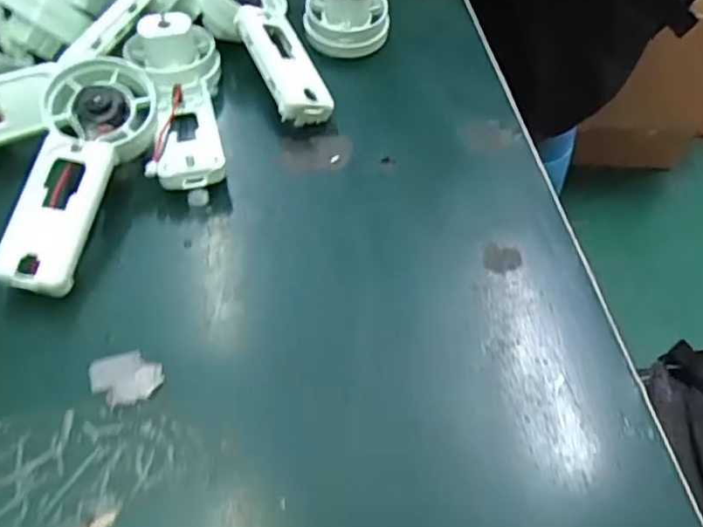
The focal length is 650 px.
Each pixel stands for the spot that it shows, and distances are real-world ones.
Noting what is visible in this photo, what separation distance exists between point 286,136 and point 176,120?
0.156 feet

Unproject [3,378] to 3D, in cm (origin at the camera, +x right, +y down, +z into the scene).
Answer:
(-11.0, 3.7, 20.7)

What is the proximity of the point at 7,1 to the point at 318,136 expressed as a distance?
13.8 centimetres

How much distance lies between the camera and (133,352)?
0.702 feet

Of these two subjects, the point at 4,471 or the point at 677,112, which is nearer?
the point at 4,471

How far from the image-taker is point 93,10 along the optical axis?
0.997 feet

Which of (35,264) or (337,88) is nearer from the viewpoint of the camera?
(35,264)

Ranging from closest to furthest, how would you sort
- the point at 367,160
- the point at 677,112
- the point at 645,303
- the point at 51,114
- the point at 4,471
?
the point at 4,471, the point at 51,114, the point at 367,160, the point at 677,112, the point at 645,303

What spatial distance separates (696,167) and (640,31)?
2.554ft

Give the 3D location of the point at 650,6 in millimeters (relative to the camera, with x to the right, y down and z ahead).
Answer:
(283, -244, 609)

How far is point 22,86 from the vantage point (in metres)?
0.25

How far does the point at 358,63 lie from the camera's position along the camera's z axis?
1.018 ft

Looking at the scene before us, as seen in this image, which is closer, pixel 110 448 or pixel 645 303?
pixel 110 448

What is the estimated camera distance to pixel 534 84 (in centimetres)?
60.5

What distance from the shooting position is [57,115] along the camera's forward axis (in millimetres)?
245

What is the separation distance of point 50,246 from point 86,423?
62 mm

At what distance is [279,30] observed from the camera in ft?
0.94

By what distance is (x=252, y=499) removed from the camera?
188mm

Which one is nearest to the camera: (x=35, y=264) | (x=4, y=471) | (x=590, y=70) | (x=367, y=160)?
(x=4, y=471)

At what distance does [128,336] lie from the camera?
218 millimetres

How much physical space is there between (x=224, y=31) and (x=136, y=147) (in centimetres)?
7.9

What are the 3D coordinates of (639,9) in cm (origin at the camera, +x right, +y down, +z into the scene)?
(27.0, -23.8, 60.1)
